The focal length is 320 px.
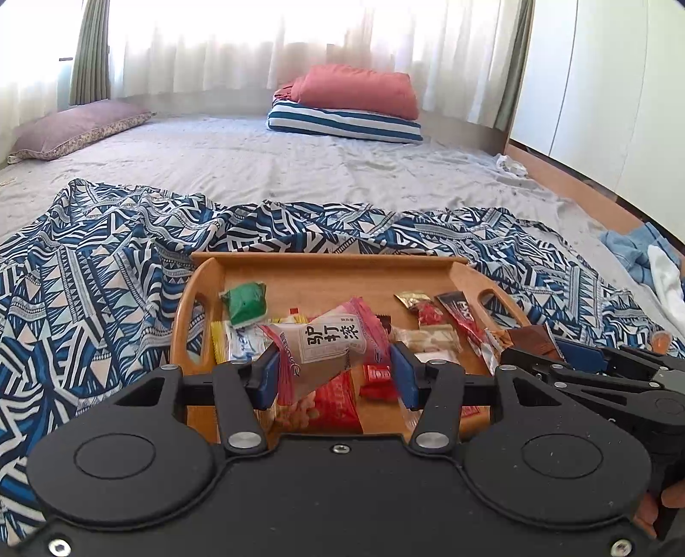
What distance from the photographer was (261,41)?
1195 millimetres

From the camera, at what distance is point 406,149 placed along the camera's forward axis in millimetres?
1126

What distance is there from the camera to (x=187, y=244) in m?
0.388

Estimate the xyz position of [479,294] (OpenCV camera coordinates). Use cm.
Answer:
(17.5, 3.1, 37.7)

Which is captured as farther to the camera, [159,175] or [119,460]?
[159,175]

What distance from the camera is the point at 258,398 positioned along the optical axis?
0.091m

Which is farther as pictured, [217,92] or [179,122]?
[217,92]

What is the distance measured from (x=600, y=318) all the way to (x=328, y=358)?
51.5 centimetres

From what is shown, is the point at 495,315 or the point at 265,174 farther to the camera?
the point at 265,174

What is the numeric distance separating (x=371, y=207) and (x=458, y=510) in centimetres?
54.0

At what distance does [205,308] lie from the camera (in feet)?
0.948

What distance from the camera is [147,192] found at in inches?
19.67

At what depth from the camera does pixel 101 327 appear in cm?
24.7

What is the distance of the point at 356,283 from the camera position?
14.74 inches

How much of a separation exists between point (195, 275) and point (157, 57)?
1.532 metres

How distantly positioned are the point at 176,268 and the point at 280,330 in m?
0.266

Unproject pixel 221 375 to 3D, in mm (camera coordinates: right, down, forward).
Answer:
(-37, 32, 90)

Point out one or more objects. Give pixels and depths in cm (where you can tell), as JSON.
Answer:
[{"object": "purple pillow", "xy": [81, 129]}, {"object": "wooden tray", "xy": [326, 262], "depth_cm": 38.4}, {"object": "red pillow", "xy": [351, 103], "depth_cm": 115.4}, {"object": "green packet", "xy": [246, 302], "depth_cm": 27.8}, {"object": "blue patterned cloth", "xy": [99, 266], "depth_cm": 32.6}]
